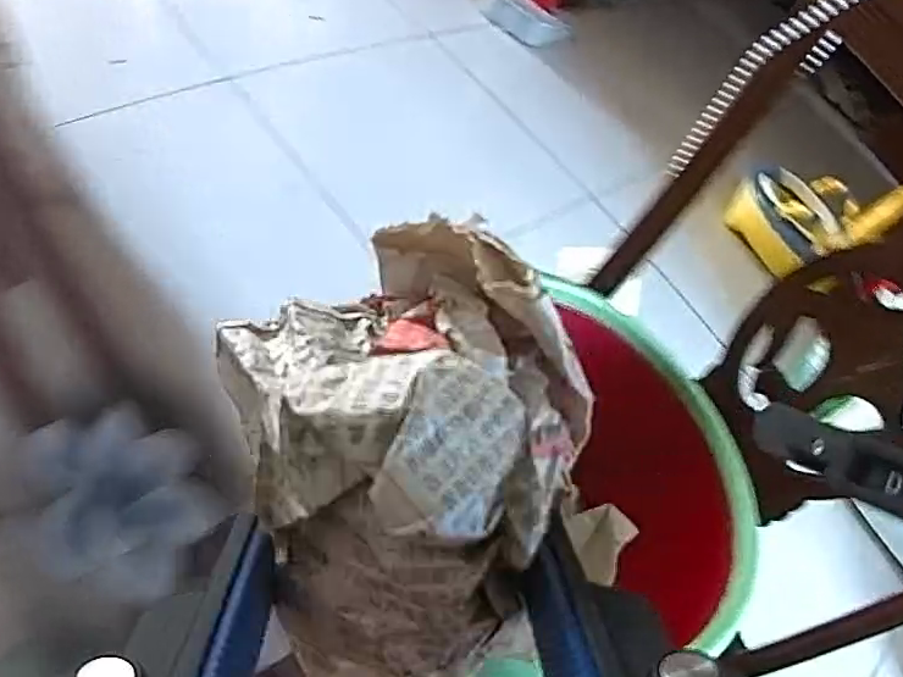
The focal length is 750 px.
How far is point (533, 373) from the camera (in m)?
0.114
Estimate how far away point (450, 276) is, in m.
0.124
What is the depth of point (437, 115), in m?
1.618
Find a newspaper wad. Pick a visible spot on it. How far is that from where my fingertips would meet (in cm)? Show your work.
Where the fingertips would meet: at (399, 538), depth ≈ 13.1 cm
Newspaper wad: at (416, 427), depth ≈ 9.2 cm
Ahead = object depth − fingertip depth = 9.2 − 13.1 = -3.9 cm
Right of the fingertips ≈ 0.2 cm
Down from the fingertips ≈ -2.4 cm
Total distance = √(ahead² + right² + down²) = √((-3.9)² + 0.2² + (-2.4)²) = 4.6 cm
